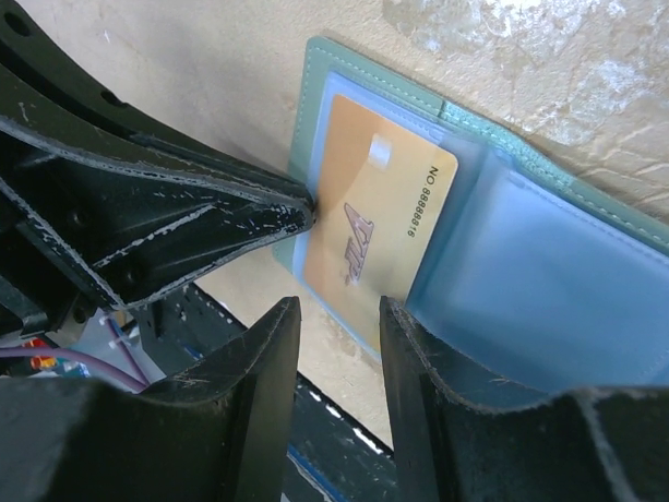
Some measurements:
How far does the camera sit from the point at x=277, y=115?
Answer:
I'd say 7.2 inches.
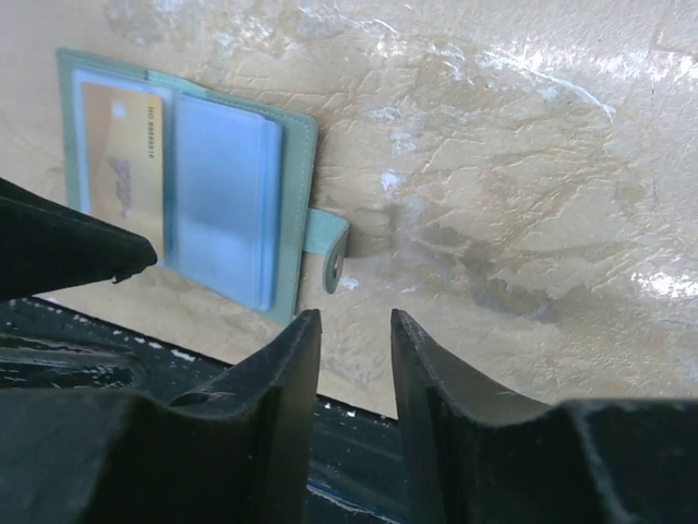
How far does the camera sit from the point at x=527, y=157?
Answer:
I'd say 6.2 inches.
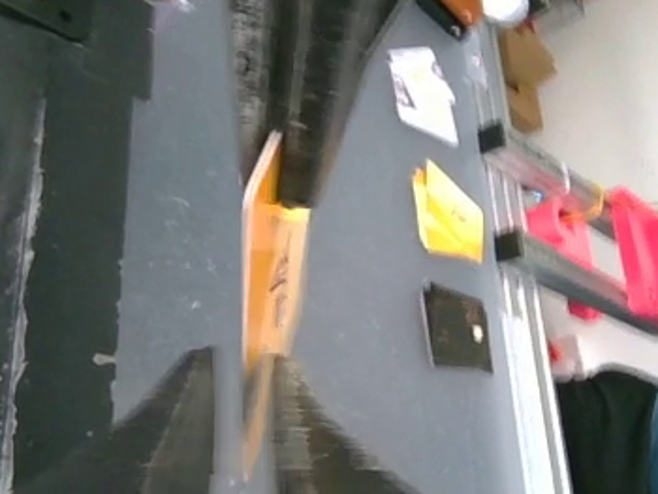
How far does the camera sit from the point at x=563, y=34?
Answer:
I'd say 114.1 inches.
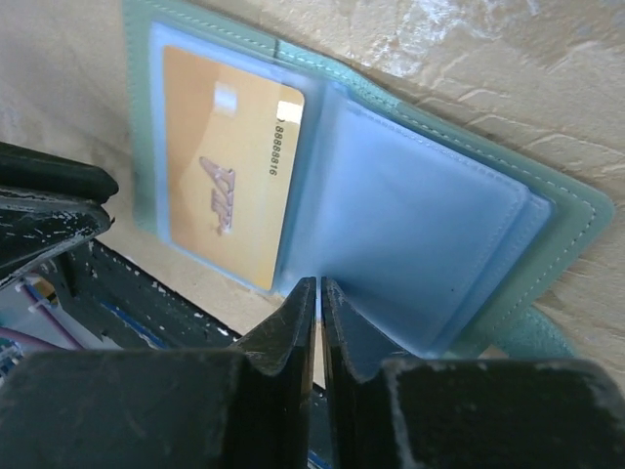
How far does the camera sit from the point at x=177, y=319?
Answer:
I'd say 10.0 inches.
